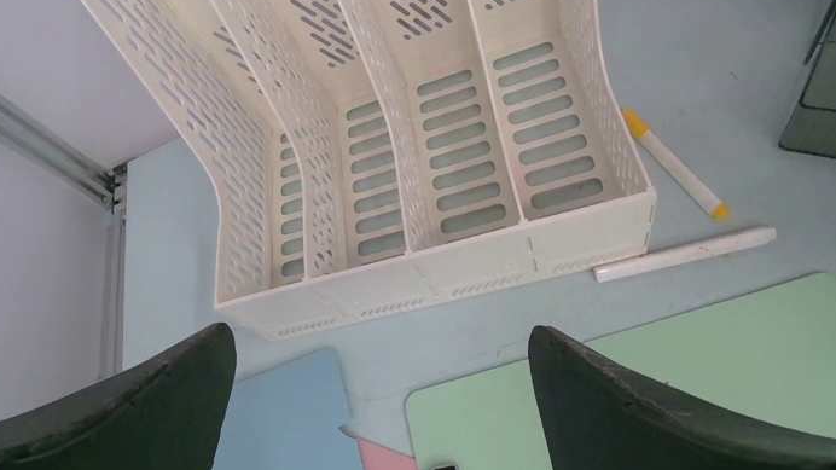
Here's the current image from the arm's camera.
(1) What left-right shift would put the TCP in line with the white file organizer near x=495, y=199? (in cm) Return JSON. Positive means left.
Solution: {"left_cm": -10.1}
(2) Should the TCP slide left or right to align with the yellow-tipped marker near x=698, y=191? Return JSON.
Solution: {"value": "right"}
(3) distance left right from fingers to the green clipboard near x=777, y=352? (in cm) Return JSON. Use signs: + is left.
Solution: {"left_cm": -26.1}
